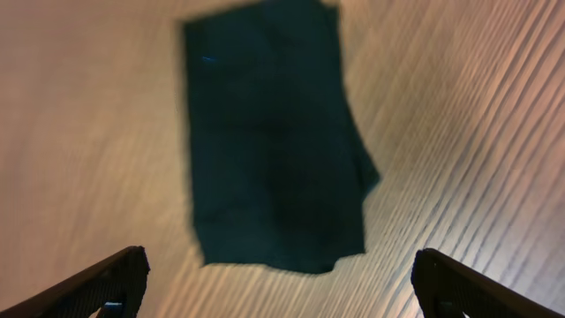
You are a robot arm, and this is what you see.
Question: Lateral shift needed to align the end effector with the dark cloth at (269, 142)? Roughly is fine. Tell me briefly.
Answer: Just about 0.01 m to the left.

Question: How deep is the dark cloth relative to the fingertips, in the gripper's pointing direction? Roughly is fine. Tell me briefly.
Answer: Around 0.15 m to go.

